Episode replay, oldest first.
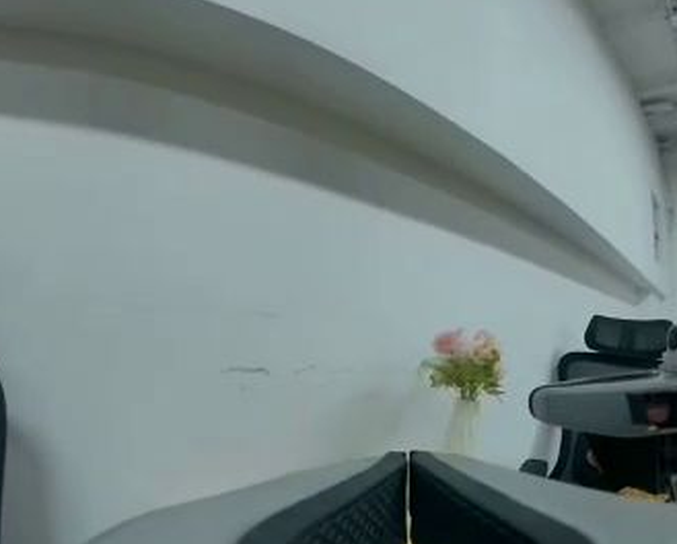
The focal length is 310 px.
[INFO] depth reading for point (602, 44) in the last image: 125.3cm.
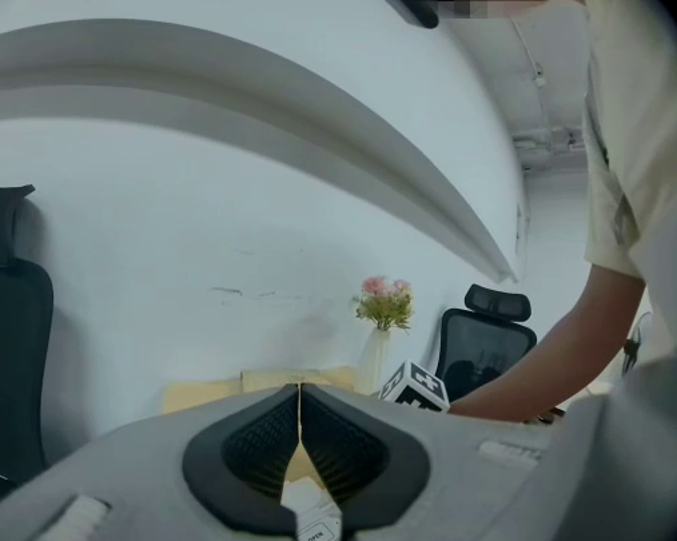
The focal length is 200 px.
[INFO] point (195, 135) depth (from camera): 34.6cm.
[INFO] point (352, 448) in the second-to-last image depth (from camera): 60.6cm.
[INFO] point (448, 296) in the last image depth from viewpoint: 116.7cm.
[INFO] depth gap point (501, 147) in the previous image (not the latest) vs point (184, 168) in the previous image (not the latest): 11.9cm.
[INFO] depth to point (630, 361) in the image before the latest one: 80.0cm.
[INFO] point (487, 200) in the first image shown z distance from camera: 83.3cm.
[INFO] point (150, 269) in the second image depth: 32.1cm.
